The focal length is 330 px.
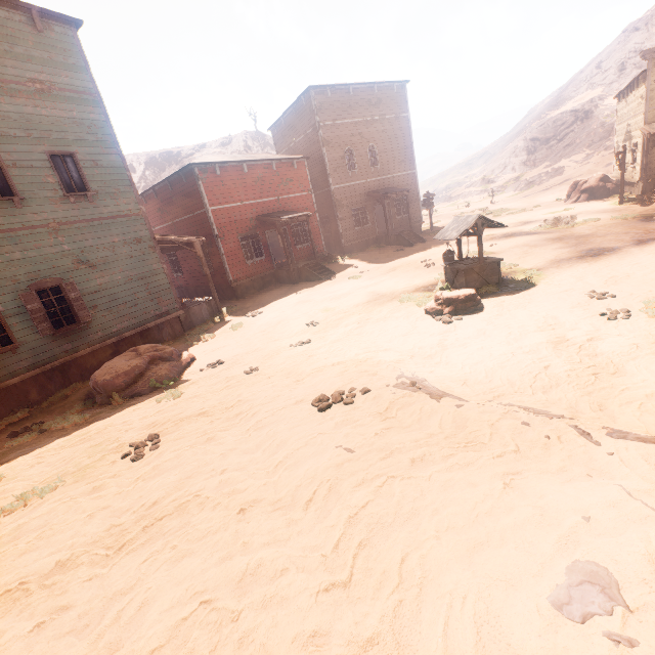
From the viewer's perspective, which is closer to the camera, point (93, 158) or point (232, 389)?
point (232, 389)

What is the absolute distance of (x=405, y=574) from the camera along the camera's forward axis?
63.8 inches

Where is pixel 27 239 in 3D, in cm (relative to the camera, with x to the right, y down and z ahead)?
(-902, -263, 984)

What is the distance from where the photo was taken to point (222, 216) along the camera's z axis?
57.2 ft

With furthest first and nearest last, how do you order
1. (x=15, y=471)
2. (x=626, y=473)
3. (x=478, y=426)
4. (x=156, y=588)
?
1. (x=15, y=471)
2. (x=478, y=426)
3. (x=156, y=588)
4. (x=626, y=473)

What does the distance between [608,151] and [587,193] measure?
20888 millimetres

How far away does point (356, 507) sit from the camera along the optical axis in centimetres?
225

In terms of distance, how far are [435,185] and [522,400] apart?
81519 mm

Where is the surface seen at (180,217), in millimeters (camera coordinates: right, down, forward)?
(-8443, -6325, 18828)

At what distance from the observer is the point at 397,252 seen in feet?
71.0

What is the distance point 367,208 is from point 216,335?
16.8 m

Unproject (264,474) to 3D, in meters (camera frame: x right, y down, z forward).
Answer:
(-0.62, 1.45, 3.24)

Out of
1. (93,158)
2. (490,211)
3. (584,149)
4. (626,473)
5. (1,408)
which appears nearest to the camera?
(626,473)

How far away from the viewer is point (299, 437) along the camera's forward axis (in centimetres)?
389

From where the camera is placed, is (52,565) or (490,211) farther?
(490,211)

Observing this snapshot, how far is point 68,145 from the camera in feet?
35.1

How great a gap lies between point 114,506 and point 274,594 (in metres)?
2.69

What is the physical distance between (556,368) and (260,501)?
18.3ft

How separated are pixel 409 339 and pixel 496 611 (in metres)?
7.14

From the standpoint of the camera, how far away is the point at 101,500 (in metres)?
3.70

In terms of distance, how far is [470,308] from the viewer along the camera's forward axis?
9.15m

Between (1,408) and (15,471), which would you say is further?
(1,408)

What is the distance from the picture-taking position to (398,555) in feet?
5.68
